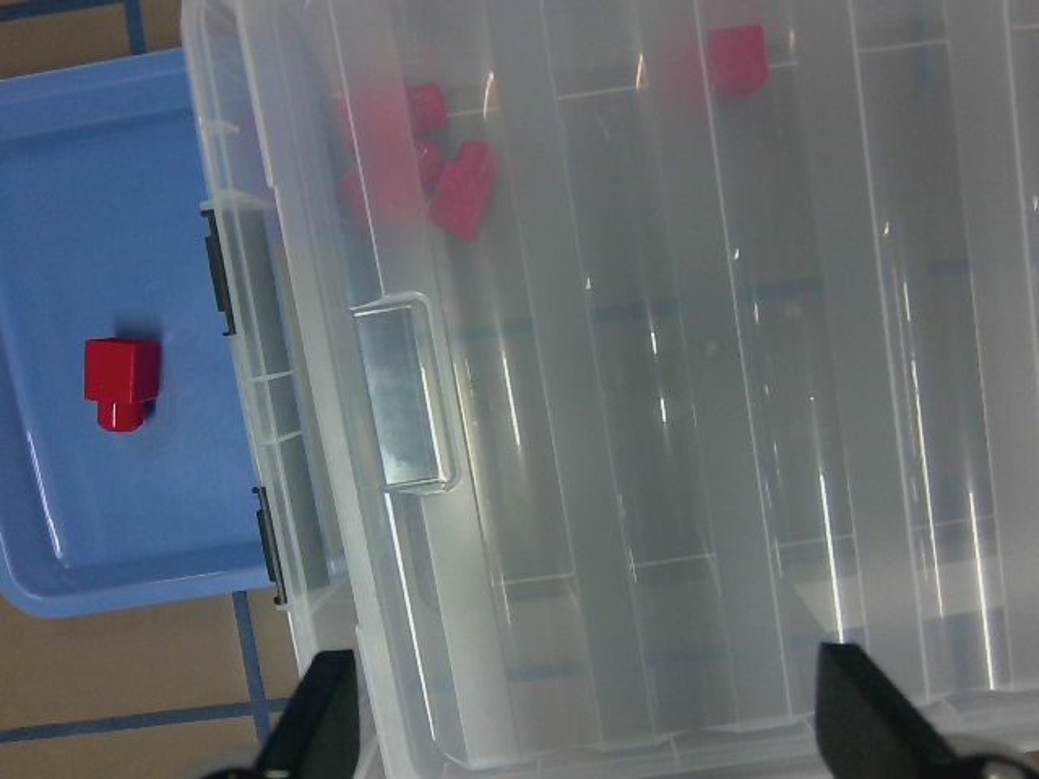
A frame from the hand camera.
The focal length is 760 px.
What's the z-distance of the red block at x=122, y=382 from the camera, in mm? Roughly 462 mm.
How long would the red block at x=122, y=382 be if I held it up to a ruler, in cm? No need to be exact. Roughly 6 cm.
